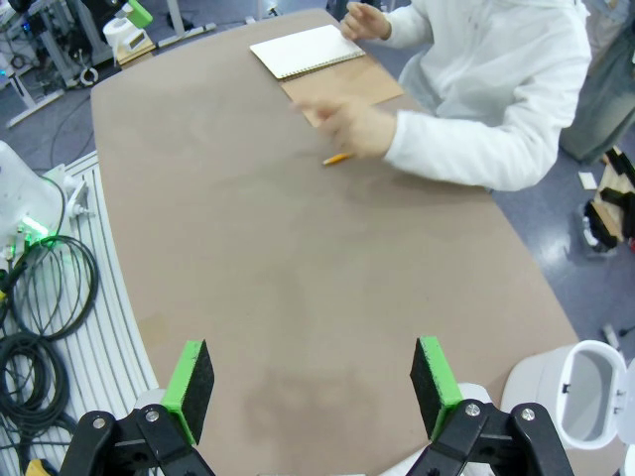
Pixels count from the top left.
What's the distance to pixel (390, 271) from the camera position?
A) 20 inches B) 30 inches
A)
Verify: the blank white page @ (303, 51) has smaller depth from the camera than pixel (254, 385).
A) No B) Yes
A)
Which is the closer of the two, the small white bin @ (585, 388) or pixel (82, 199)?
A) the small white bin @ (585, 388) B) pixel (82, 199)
A)
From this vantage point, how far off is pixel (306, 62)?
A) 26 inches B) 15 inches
A)
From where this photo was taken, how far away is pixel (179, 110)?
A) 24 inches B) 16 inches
A)
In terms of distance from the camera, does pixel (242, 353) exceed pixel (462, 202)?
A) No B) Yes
A)
